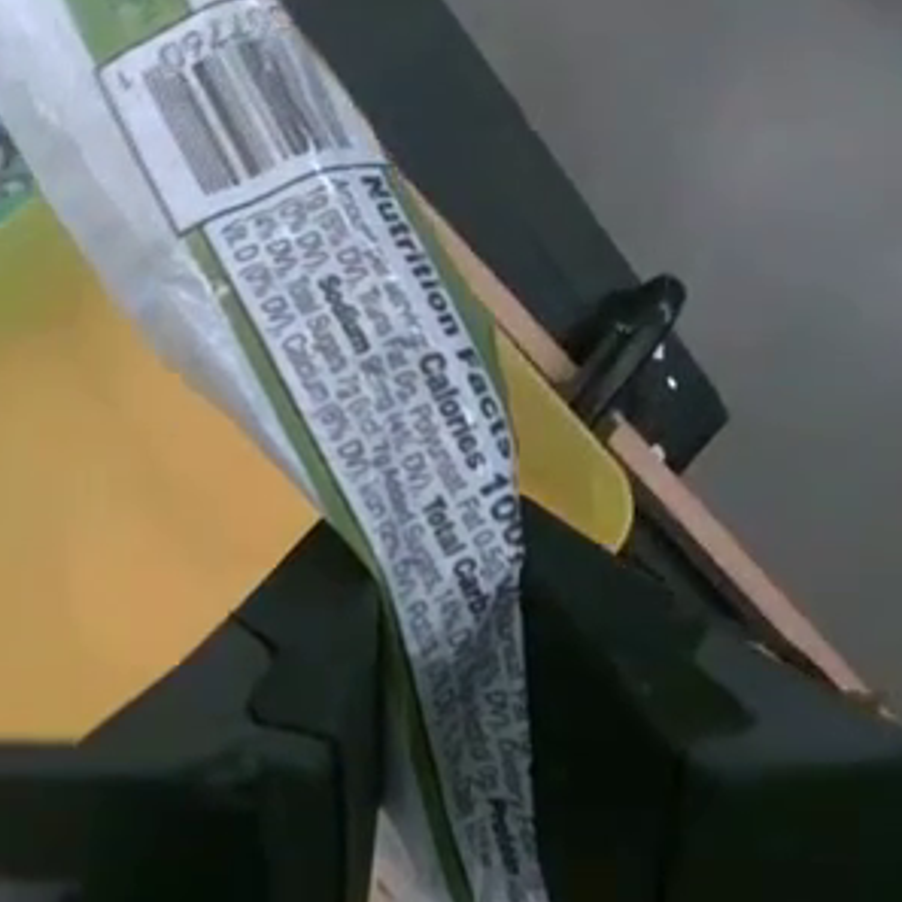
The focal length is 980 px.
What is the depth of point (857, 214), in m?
1.34
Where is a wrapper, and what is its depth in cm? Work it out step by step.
Location: (226, 192)
Edge pixels: (223, 404), (455, 277)
Span in the image = √((455 - 223)² + (404 - 277)²) = 264 px
Real span ≈ 2.5 cm
Distance = focal length · real span / span in the image = 980 · 2.5 / 264 = 9.3 cm
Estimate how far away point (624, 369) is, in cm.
31.2
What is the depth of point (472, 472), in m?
0.09
